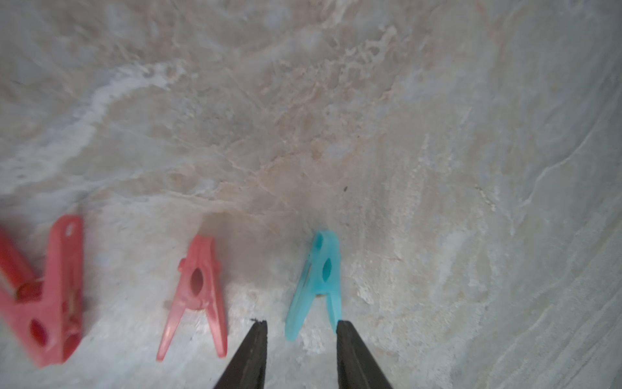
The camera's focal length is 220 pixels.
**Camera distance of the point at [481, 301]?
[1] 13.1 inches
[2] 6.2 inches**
[2]

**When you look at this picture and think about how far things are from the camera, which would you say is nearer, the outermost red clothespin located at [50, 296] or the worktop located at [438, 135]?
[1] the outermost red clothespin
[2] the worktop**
[1]

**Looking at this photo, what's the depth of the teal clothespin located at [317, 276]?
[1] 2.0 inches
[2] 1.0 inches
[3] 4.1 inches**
[3]

